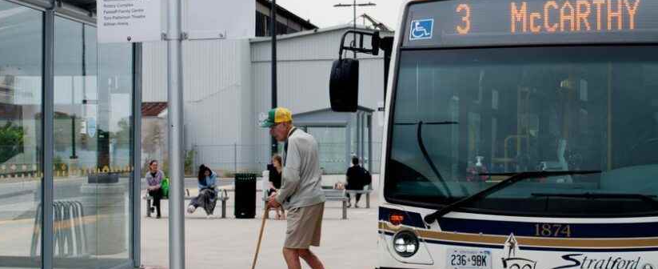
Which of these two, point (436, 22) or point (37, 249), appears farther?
point (37, 249)

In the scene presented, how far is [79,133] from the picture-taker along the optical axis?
9394mm

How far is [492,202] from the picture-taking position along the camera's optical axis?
597 cm

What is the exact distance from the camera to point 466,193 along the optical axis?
6.04 metres

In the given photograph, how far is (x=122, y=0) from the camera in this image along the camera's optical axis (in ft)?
19.5

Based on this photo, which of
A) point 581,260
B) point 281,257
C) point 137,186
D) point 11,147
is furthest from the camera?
point 281,257

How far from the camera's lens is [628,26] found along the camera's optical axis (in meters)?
6.11

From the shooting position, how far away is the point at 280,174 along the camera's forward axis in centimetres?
1985

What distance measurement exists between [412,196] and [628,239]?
134cm

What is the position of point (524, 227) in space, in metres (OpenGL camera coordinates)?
(1.19, -0.57, -5.88)

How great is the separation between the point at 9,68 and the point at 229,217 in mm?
12758

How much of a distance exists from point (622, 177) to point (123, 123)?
615 centimetres

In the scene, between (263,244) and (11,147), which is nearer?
(11,147)

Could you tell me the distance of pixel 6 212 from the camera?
820 centimetres

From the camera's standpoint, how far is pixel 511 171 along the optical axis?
6011 millimetres

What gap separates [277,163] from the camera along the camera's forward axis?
765 inches

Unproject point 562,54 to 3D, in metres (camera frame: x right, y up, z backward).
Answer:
(1.49, 0.51, -6.14)

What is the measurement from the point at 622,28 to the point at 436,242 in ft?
5.89

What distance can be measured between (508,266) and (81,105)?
505 cm

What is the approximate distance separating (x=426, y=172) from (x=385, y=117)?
1.64 feet

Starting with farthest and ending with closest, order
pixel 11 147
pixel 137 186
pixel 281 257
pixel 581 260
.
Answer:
pixel 281 257 → pixel 137 186 → pixel 11 147 → pixel 581 260

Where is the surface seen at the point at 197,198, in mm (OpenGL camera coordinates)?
(-2791, -1353, -20580)

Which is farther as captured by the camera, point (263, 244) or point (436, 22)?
point (263, 244)
